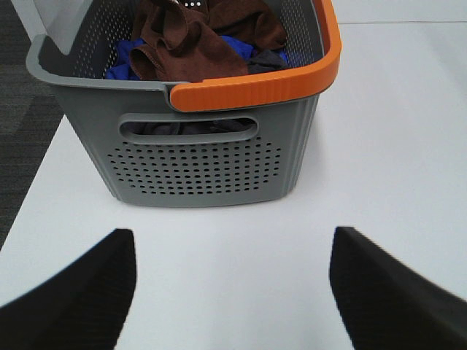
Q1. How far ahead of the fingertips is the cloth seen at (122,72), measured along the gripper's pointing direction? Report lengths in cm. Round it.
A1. 37 cm.

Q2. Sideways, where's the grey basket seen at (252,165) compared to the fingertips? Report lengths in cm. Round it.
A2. Right: 2 cm.

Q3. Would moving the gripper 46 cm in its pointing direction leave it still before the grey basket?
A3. No.

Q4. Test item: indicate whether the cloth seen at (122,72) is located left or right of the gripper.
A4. Left.

